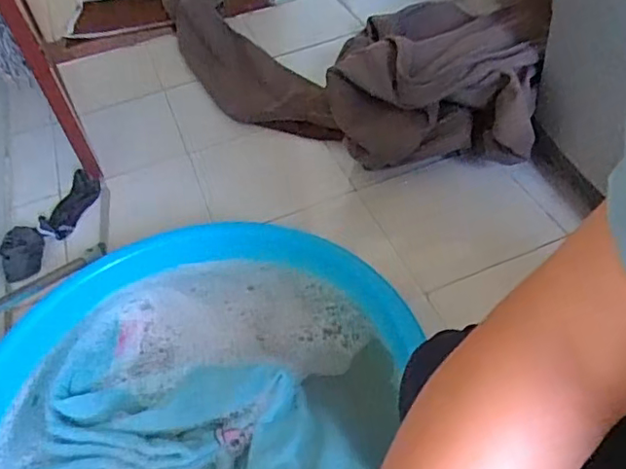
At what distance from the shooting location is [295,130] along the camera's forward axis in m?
1.33

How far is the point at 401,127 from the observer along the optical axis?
1.11 m

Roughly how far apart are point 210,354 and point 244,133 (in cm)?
68.8

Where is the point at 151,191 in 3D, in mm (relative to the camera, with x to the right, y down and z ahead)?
(-380, -102, 1358)

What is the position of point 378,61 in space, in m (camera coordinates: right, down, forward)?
(0.126, -0.333, 1.108)

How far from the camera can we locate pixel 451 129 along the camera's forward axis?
3.645ft

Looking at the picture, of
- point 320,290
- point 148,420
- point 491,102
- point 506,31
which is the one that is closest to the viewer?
point 148,420

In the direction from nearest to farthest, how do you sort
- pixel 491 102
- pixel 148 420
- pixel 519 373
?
pixel 519 373, pixel 148 420, pixel 491 102

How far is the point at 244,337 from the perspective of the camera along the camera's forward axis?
0.83 m

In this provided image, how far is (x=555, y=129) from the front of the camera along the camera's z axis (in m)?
1.08

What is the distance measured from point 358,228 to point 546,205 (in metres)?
0.37

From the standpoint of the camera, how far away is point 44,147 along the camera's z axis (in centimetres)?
135.1

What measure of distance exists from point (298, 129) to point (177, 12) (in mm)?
598

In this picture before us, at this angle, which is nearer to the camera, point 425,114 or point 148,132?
point 425,114

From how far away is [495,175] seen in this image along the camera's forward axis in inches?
43.88

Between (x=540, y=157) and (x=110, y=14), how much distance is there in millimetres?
1445

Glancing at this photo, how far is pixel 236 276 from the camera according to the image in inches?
35.73

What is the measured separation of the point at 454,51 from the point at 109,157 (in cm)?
75.2

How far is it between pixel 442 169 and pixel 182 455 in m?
0.72

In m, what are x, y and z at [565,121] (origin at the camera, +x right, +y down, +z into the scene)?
(0.475, -0.214, 1.080)

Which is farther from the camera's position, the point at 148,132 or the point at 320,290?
the point at 148,132

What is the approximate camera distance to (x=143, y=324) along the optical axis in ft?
2.81

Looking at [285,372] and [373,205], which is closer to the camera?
[285,372]
